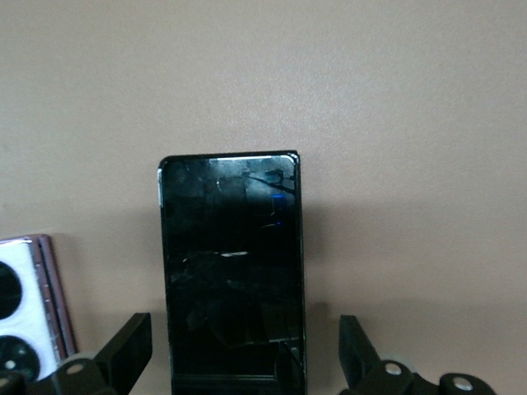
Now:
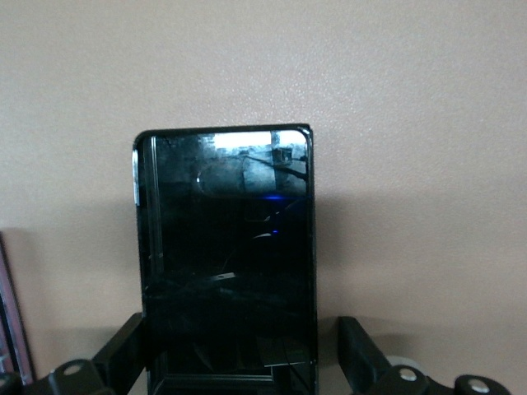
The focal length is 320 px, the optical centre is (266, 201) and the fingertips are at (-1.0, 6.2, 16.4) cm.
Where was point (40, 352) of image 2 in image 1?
[81, 332]
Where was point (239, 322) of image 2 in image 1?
[244, 305]
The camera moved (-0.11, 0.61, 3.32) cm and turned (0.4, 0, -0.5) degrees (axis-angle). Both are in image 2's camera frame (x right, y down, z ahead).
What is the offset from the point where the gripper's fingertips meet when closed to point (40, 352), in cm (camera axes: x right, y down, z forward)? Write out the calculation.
Same point in image 1: (81, 332)
Lens distortion: small
Corrected for the turn = (81, 332) rotated by (-0.4, 0, 0.5) degrees = (79, 333)
Shift in x = 79 − 40 = 39 px
Pixels from centre = 79 − 266 = -187 px
Depth = (focal length × move right − pixels from centre × move ahead) ÷ shift = (320 × (-0.11) − (-187) × 3.32) ÷ 39 = (-35.2 − (-620.84)) ÷ 39 = 585.64 ÷ 39 = 15.0 cm
Right of the camera ≈ -10.7 cm
Down from the camera ≈ 7.2 cm
Offset = (right, down, depth) − fingertips = (-10.7, 7.2, 15.0) − (-1.0, 6.2, 16.4) = (-9.7, 1.0, -1.4) cm
Would the fingertips close on that exact spot? no
